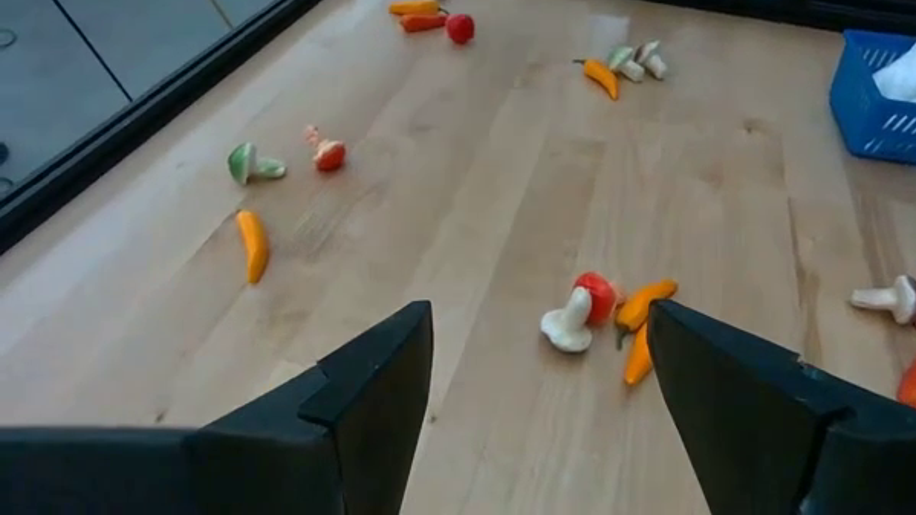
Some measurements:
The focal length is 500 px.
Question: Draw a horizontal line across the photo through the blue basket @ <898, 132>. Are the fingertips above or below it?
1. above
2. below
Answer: 2.

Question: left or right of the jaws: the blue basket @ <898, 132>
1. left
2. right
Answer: 2.

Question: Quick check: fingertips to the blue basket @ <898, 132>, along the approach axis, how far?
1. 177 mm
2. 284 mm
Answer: 2.

